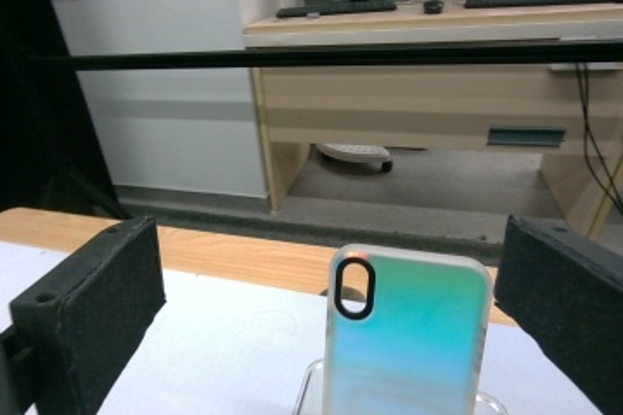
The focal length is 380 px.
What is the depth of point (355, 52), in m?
0.917
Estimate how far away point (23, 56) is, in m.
1.220
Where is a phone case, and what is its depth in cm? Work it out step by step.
Location: (404, 343)
Endpoints: (328, 328), (483, 339)
Size in pixels = √((483 − 328)² + (339 − 328)²) = 155 px
Actual size ≈ 7.2 cm
Depth = focal length × actual size / size in pixels = 380 × 7.2 / 155 = 17.7 cm
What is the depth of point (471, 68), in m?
1.140
